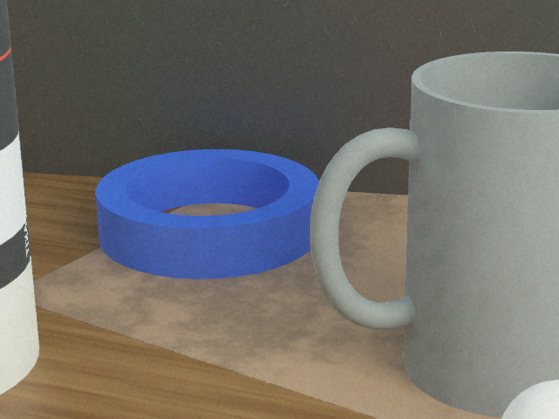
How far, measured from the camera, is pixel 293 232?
1.783 feet

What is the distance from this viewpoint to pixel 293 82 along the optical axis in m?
0.612

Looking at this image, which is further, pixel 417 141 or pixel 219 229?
pixel 219 229

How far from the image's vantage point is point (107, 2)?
2.021 feet

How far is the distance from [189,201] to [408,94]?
121 mm

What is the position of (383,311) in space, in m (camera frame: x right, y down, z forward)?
(0.037, 0.036, 0.435)

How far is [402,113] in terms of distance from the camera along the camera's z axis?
0.608 metres

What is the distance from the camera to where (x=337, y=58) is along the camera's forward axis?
604 mm

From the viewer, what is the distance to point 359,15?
1.947ft

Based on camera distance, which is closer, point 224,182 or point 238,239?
point 238,239

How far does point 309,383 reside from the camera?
17.59 inches

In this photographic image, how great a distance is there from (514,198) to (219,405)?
12.8 centimetres

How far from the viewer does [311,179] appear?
0.577m

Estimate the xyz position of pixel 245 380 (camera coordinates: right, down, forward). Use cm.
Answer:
(-1.2, 6.3, 45.1)

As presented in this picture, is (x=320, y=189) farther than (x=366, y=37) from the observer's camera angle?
No

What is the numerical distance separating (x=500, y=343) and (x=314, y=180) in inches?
7.17

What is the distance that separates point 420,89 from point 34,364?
17.9cm

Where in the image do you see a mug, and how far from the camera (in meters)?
(465, 229), 0.404 meters
